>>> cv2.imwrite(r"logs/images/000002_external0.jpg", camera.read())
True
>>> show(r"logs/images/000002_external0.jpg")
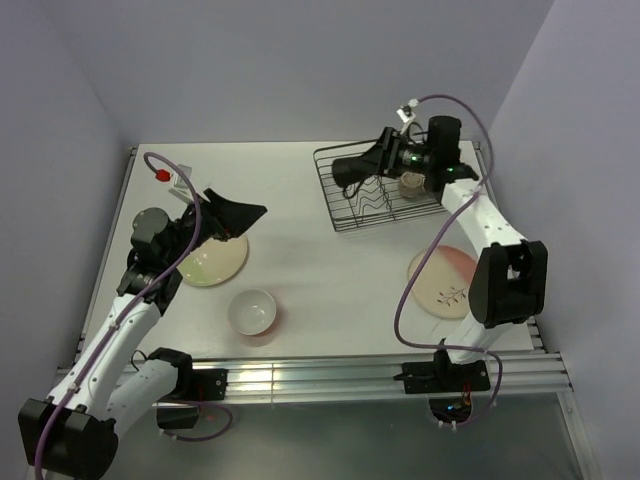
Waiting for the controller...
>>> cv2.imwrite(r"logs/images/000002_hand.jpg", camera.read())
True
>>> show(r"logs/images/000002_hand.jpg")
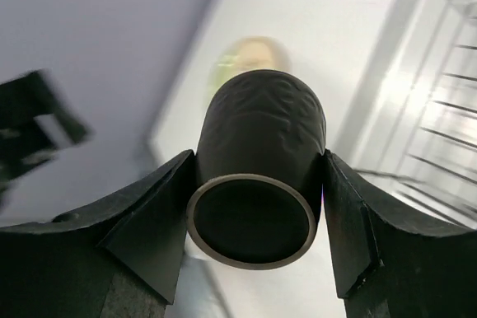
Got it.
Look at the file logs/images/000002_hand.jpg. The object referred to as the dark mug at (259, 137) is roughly 90 mm long.
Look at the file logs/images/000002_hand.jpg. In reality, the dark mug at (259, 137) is 51 mm wide.
